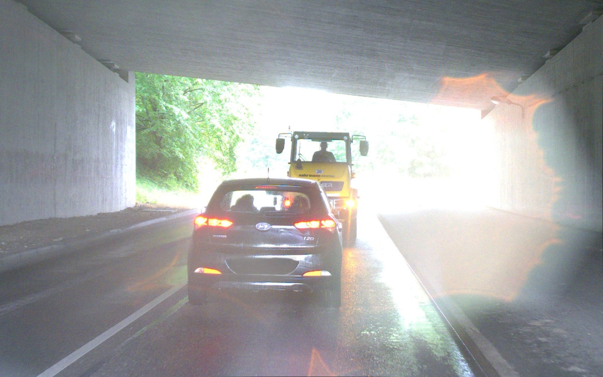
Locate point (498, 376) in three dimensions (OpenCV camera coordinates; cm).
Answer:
(145, 138, 782)

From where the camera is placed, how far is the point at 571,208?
3003 centimetres

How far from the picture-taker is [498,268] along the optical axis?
16213mm

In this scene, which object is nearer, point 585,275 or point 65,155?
point 585,275

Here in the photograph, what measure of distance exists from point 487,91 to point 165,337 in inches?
1328

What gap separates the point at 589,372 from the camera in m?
7.68

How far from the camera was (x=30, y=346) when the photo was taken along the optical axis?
30.5 feet

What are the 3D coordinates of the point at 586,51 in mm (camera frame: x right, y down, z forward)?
(7505, -3470, 28130)

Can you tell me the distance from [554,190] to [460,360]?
2476 cm

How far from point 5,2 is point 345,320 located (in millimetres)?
15846

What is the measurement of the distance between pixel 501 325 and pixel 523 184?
29027mm

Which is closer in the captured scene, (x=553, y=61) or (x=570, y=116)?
(x=570, y=116)

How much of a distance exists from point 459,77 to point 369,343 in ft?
97.1

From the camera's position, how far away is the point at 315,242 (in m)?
11.2

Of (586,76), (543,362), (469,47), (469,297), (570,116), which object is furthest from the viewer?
(469,47)

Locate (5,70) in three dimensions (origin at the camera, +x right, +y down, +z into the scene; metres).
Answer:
(-6.66, -2.56, 24.38)

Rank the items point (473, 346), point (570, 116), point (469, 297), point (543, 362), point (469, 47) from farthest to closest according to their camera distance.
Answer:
point (469, 47) > point (570, 116) > point (469, 297) > point (473, 346) > point (543, 362)

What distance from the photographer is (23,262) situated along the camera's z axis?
17.5 meters

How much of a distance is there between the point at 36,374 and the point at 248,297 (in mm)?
3473

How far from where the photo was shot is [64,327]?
10.5m

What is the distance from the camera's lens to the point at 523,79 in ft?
127

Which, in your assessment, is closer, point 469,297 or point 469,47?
point 469,297

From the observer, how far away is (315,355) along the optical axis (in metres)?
9.02
